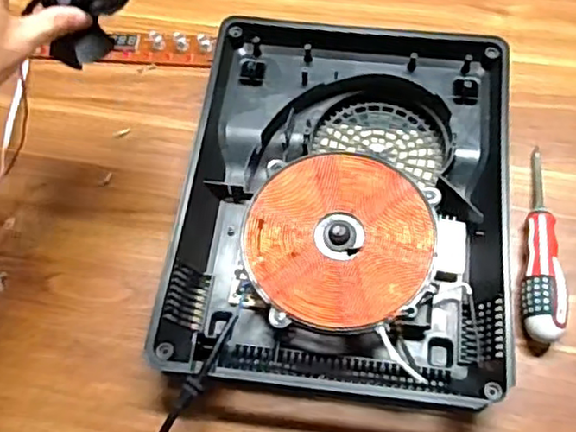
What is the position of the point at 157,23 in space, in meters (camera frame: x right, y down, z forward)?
(-0.138, -0.203, 0.672)

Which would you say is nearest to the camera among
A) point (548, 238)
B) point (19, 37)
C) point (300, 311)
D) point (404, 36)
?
point (19, 37)

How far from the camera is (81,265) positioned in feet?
1.865

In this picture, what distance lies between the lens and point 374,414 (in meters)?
0.499

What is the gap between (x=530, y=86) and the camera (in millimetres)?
648

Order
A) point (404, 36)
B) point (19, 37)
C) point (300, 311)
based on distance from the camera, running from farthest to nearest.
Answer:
point (404, 36) > point (300, 311) > point (19, 37)

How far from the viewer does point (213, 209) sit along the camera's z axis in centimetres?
56.7

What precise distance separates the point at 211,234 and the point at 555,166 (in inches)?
12.74

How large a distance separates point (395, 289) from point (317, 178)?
0.117m

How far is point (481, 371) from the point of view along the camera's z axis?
491 millimetres

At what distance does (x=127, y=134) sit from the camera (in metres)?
0.631

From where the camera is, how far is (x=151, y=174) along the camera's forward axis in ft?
2.011

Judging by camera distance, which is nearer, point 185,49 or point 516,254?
point 516,254

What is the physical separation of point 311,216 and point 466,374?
175mm

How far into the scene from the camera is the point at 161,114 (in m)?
0.646

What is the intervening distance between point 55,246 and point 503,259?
38.8 cm

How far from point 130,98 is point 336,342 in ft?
1.069

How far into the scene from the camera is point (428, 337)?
0.517 m

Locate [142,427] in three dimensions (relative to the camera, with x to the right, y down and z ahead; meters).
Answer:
(-0.117, 0.170, 0.515)

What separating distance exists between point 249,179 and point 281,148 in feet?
0.131

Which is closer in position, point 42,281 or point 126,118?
point 42,281

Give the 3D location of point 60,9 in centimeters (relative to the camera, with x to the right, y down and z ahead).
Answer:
(-15.7, -14.2, 44.0)

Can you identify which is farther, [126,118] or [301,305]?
[126,118]
